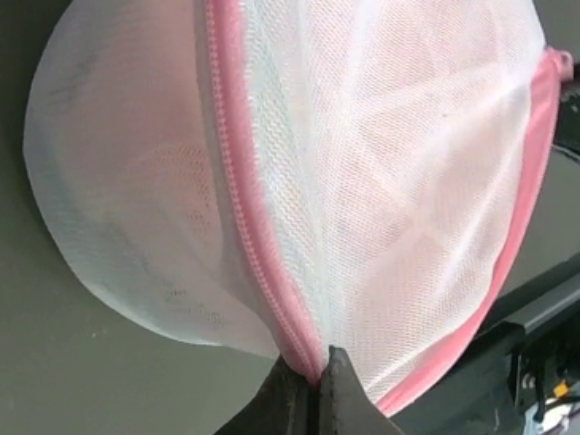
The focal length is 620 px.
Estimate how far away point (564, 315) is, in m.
0.563
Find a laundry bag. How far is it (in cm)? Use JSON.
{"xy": [293, 108], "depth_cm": 14.6}
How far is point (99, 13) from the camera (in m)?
0.197
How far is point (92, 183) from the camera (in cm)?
19.6
